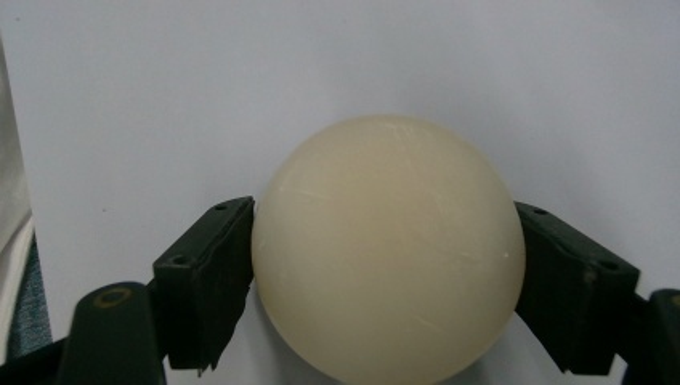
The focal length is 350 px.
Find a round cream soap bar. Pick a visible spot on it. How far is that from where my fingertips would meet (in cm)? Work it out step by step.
Where the fingertips would meet: pixel (367, 212), depth: about 11.2 cm
Round cream soap bar: pixel (388, 241), depth: about 6.4 cm
Forward = object depth - fingertip depth = 6.4 - 11.2 = -4.8 cm
Right of the fingertips: about 0.0 cm
Down from the fingertips: about 0.2 cm
Distance = sqrt(forward^2 + right^2 + down^2) = sqrt((-4.8)^2 + 0.0^2 + 0.2^2) = 4.8 cm
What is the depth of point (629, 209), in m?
0.118
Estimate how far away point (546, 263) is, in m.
0.069
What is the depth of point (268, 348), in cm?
10.8
